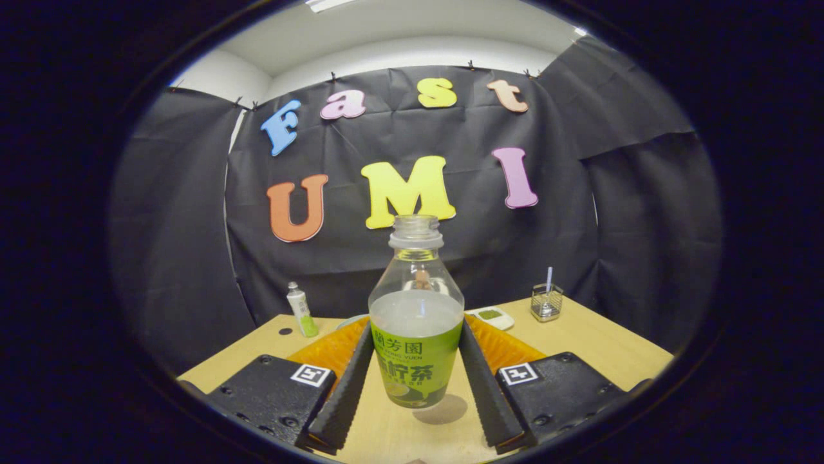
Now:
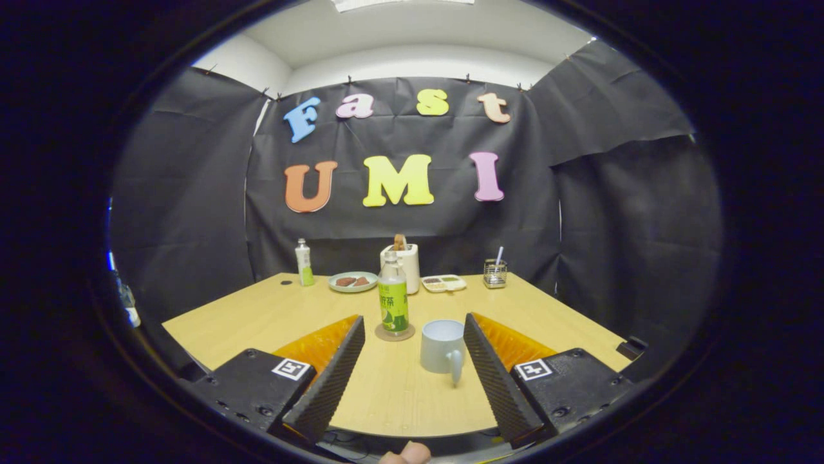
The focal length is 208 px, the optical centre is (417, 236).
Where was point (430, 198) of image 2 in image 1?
[451, 211]
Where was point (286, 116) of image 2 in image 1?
[263, 126]
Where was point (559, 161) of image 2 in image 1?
[591, 153]
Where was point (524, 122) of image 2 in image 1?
[542, 110]
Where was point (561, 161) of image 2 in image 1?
[593, 153]
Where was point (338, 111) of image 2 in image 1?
[323, 112]
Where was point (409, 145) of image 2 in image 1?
[415, 146]
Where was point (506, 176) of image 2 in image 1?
[536, 175]
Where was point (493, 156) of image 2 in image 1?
[519, 151]
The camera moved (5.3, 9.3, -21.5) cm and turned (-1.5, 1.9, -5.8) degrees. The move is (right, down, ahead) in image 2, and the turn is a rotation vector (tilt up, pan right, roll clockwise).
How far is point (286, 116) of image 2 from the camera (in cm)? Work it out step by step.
Match in image 1: (263, 126)
Lens distortion: too large to triangulate
Depth ~ 88.6 cm
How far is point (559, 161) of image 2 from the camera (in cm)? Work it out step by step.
Match in image 1: (591, 153)
Lens distortion: too large to triangulate
Depth ~ 87.2 cm
